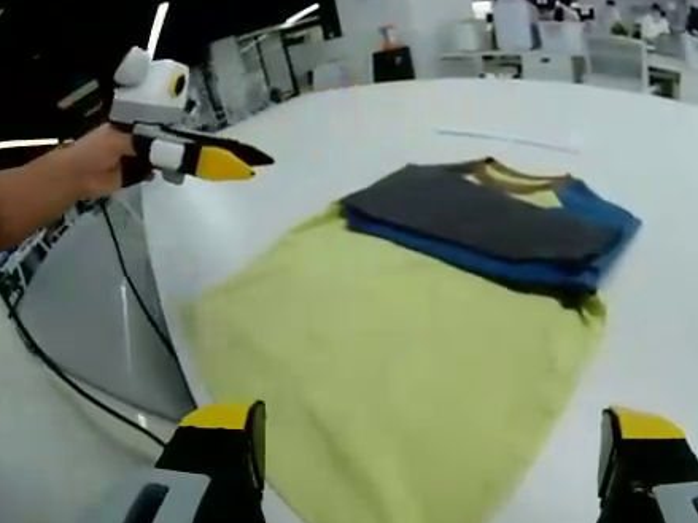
Question: From where the camera sits, does the surface at (145, 183) lie nearer than the surface at (412, 514)?
A) No B) Yes
Answer: A) No

Question: Which one is farther, camera-wise: the surface at (617, 261) or the surface at (333, 457)?
A) the surface at (333, 457) B) the surface at (617, 261)
Answer: B) the surface at (617, 261)

Question: Give me the range from the camera to the surface at (325, 444).
A) 414mm B) 90mm C) 42mm D) 193mm
Answer: D) 193mm

Question: Compute the norm of the vector from the surface at (145, 183) to the surface at (617, 261).
A) 1617mm B) 5141mm C) 2884mm D) 9167mm
Answer: A) 1617mm

